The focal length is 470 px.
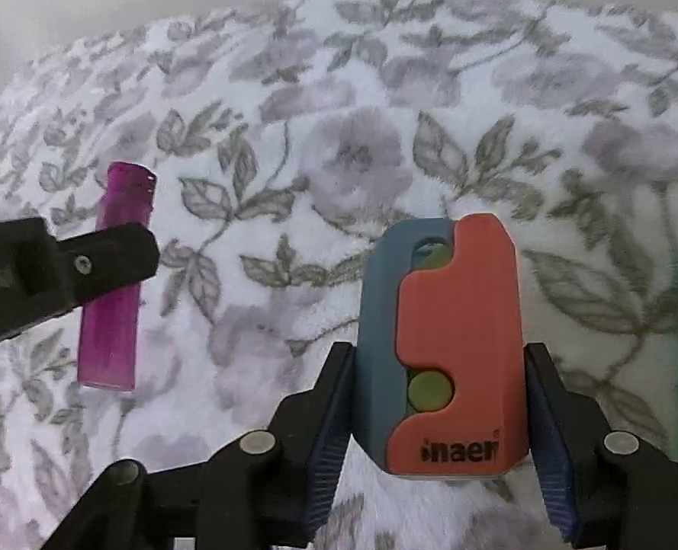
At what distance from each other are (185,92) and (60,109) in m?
0.206

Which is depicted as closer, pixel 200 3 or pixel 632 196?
pixel 632 196

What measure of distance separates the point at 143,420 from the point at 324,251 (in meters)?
0.124

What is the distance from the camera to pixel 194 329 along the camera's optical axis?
0.746 ft

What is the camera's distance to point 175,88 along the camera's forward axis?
0.353m

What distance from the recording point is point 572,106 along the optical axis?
0.222 metres

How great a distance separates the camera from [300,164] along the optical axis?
0.256 m

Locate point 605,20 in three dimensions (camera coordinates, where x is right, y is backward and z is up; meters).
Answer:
(0.178, -0.250, 0.177)

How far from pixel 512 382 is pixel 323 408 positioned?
0.139 feet

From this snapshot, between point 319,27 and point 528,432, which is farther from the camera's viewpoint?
point 319,27

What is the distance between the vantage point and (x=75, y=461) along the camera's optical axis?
0.693 ft

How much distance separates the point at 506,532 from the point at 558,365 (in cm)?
6.8

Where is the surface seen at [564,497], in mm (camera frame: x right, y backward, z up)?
(37, -69, -40)

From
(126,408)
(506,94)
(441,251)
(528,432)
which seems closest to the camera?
(528,432)

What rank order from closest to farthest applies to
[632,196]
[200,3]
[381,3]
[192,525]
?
[192,525], [632,196], [381,3], [200,3]

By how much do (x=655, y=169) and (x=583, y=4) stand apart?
16.7 centimetres

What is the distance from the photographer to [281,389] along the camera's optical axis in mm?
198

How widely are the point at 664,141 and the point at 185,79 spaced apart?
0.354 metres

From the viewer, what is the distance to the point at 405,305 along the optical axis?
0.113 m

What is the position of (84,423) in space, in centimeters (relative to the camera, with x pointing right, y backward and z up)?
(-14.2, -22.0, -8.2)

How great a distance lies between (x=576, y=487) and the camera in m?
0.067

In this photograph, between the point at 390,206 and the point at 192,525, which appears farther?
the point at 390,206

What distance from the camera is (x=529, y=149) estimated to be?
0.703 ft
